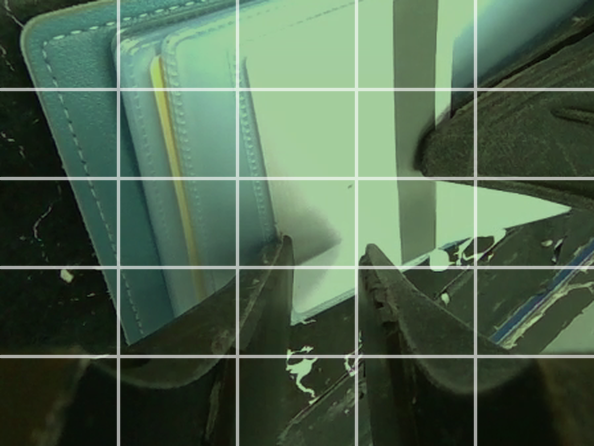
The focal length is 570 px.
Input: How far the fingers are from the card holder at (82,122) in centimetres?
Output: 6.7 cm.
